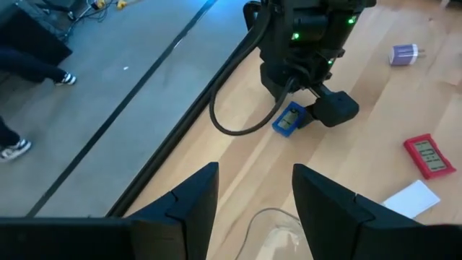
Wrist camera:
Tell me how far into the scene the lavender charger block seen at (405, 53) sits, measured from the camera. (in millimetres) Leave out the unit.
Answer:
408
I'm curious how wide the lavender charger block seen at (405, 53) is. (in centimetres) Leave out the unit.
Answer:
3.4
